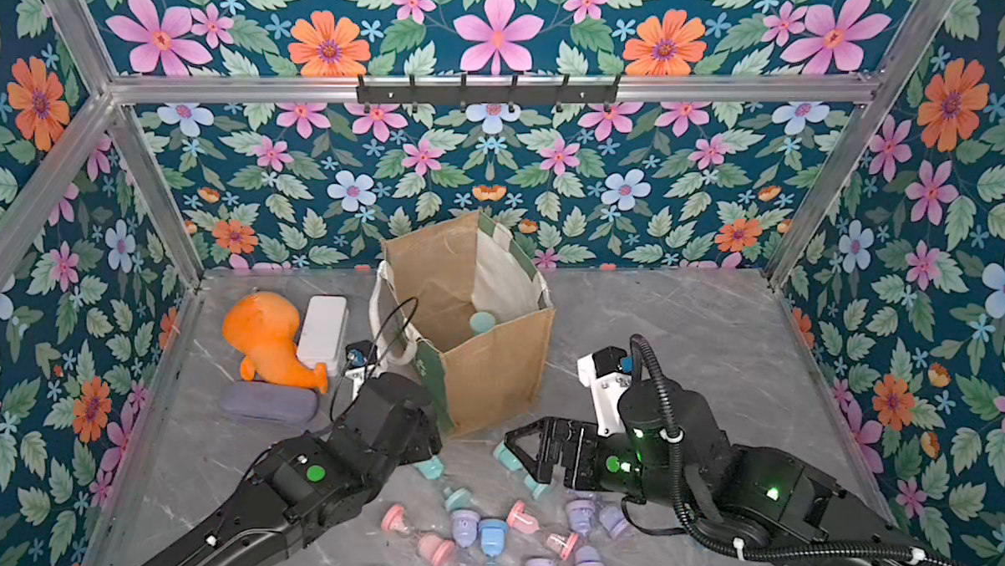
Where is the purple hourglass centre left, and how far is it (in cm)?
(464, 522), 87.0 cm
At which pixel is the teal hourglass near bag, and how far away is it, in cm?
(457, 499), 89.4 cm
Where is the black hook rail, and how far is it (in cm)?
(565, 94), 93.4 cm
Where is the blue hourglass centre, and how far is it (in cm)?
(492, 532), 87.7 cm
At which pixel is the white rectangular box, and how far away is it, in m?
(326, 319), 1.086 m
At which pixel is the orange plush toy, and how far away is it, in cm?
(262, 327), 105.2 cm
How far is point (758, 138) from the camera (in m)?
1.040
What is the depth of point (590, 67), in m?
0.941
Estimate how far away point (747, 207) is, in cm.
115.6
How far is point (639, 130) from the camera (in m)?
1.035
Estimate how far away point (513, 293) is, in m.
1.010
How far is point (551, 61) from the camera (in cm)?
93.4
